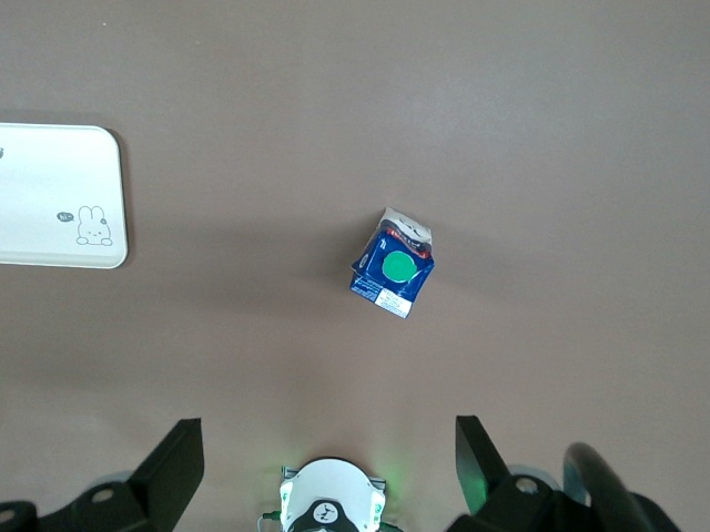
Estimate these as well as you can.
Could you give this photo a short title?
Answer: Robot gripper facing a small carton
What's the z-distance of pixel column 614, row 497 from the camera in centimetres? Answer in JSON.
Answer: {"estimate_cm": 10}
From the camera, how far is the milk at column 392, row 276 in centimetres? Answer in JSON.
Answer: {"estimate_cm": 46}
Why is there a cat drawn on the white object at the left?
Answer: It's a rabbit, not a cat.
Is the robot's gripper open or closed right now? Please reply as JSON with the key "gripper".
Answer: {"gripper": "open"}
Which sits in front relative to the camera, pixel column 29, row 454 or pixel column 477, row 151? Answer in JSON.
Answer: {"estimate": "pixel column 477, row 151"}
Quick one: depth of pixel column 594, row 54 in centimetres? Answer in JSON.
Answer: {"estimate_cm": 58}
